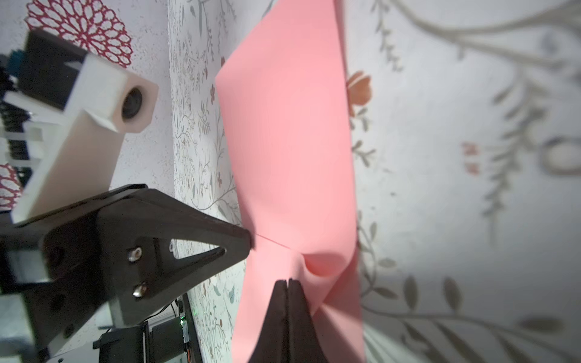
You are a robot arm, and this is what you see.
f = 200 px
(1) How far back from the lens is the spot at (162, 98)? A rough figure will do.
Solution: approx. 0.56 metres
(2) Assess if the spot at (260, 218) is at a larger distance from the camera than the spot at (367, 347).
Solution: yep
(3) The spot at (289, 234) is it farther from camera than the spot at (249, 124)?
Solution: nope
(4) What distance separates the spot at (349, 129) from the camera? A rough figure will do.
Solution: approx. 0.07 metres
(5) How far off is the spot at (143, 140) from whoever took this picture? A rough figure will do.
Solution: approx. 0.56 metres
